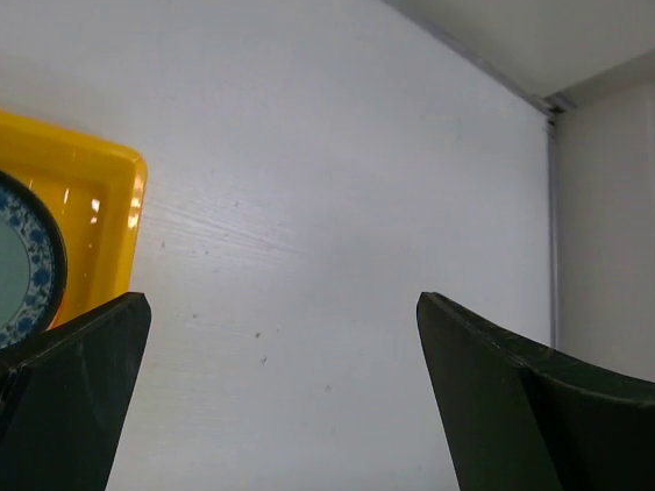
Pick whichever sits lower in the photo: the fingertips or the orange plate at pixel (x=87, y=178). The fingertips.
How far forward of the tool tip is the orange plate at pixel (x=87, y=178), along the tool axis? 0.209 m.
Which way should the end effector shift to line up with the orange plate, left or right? Left.
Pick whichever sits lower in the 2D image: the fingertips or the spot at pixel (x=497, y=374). The spot at pixel (x=497, y=374).
